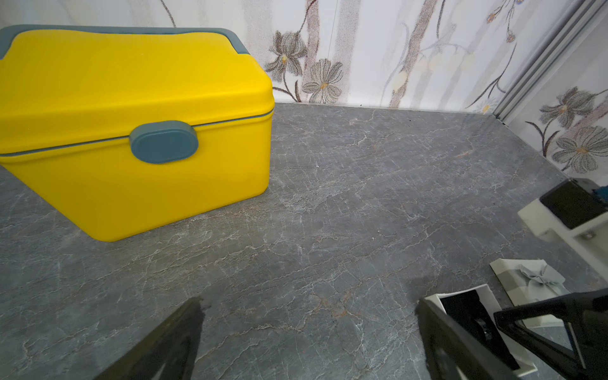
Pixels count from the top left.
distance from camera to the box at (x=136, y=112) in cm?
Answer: 16.0 cm
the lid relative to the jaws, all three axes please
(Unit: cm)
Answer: 16.3 cm to the left, 8.2 cm up and 11.2 cm forward
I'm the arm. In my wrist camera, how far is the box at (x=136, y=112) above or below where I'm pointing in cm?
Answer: 6.3 cm up
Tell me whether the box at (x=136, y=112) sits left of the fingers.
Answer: Yes
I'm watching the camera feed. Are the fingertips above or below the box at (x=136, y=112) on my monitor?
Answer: Below
